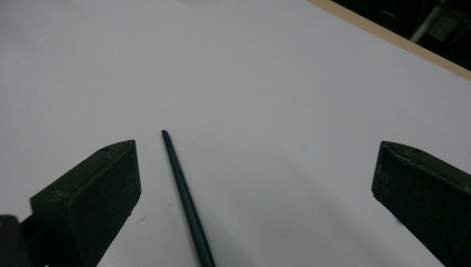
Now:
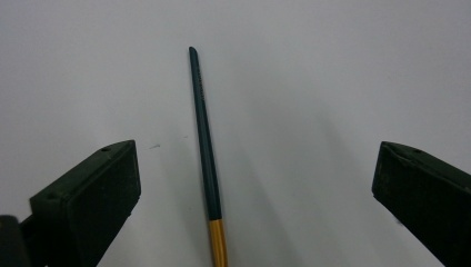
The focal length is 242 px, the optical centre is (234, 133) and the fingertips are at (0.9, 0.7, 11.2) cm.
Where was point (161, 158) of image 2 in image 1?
[148, 230]
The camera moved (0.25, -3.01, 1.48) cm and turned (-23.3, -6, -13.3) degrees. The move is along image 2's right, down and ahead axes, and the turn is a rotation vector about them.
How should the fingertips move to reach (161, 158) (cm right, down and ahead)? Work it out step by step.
Match in image 1: (148, 230)
Lens distortion: small
Corrected for the turn = (148, 230) rotated by (23.3, 6, 13.3) degrees = (172, 109)
Shift in y = 109 - 158 = -49 px
Pixels from centre = 109 - 133 = -24 px
Depth = (focal length * move down - pixels from centre * move ahead) / shift = (242 * (-3.01) - (-24) * 1.48) / (-49) = (-728.42 - (-35.52)) / (-49) = -692.9 / (-49) = 14.1 cm
Right of the camera = (x - centre x) * depth / focal length = (161 - 234) * 14.1 / 242 = -4.3 cm
Down from the camera = (y - centre y) * depth / focal length = (158 - 133) * 14.1 / 242 = 1.5 cm
From the fingertips = (right, down, depth) - fingertips = (-4.3, 1.5, 14.1) - (0.9, 0.7, 11.2) = (-5.2, 0.8, 2.9) cm
If I closed now, would that point be between the fingertips? no
